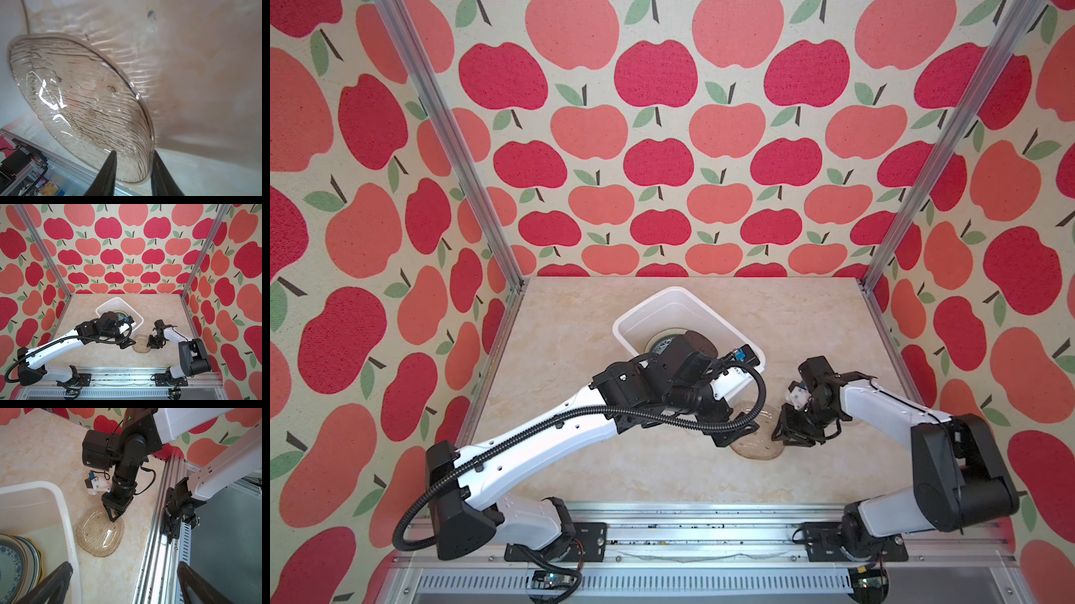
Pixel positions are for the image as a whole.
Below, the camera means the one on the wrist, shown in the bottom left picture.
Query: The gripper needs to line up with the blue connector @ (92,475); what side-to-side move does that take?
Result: Left by 0.082 metres.
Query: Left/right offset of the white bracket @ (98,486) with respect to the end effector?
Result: Left by 0.069 metres.
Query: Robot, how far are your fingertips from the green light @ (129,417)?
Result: 0.210 metres.
